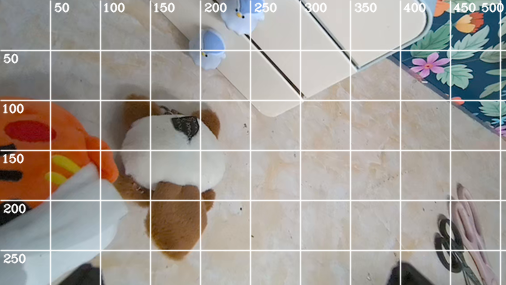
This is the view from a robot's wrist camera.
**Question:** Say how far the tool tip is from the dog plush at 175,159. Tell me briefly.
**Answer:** Around 11.6 centimeters, I'd say.

